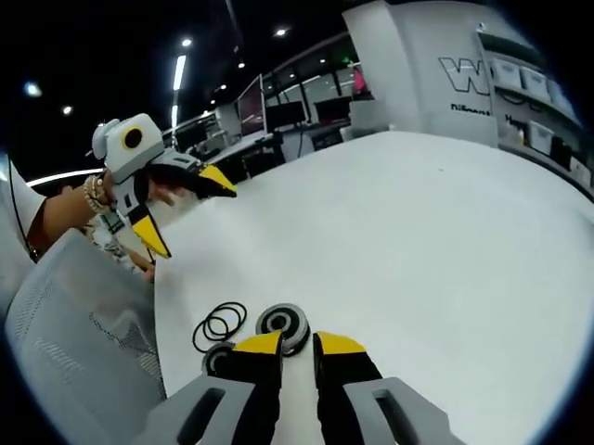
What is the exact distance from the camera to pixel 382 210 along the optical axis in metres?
0.254

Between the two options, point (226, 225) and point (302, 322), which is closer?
point (302, 322)

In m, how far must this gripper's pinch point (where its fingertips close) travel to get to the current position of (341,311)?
0.041

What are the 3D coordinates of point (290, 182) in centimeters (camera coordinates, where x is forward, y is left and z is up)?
(44.6, 2.1, 11.9)

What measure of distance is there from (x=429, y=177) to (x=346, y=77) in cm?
310.8

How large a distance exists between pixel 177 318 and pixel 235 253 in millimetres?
121

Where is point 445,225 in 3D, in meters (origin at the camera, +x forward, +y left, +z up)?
(0.194, -0.180, 0.009)

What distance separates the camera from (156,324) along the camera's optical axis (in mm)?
182

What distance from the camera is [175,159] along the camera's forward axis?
18.4 cm

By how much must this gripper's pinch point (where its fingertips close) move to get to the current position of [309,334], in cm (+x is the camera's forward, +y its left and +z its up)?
(1.4, -0.3, -1.8)

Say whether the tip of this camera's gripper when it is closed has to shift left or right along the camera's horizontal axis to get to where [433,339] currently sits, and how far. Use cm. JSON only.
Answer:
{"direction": "right", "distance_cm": 9.5}

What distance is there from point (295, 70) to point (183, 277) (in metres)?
3.969

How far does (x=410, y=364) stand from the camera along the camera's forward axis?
0.319 feet

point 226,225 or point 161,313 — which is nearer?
point 161,313

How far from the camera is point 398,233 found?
0.690 feet

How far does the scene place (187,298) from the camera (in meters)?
0.211

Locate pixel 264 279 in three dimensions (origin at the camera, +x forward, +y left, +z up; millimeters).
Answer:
(208, 39, -51)

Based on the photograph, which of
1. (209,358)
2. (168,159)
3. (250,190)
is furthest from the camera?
(250,190)

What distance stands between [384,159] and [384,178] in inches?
4.95

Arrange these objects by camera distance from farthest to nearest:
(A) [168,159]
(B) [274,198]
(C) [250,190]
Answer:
(C) [250,190]
(B) [274,198]
(A) [168,159]

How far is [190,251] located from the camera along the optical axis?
0.308m

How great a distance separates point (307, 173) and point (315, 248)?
289mm

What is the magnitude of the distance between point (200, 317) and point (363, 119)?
6.425 ft

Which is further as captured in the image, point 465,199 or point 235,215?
point 235,215

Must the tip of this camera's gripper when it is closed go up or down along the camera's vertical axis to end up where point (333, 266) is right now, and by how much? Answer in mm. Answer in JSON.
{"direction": "up", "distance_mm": 27}

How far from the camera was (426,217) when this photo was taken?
8.55 inches

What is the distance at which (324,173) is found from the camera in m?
0.433
